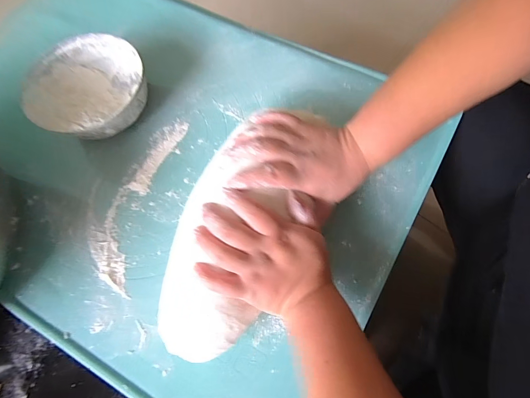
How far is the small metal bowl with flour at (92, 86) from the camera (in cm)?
40.9
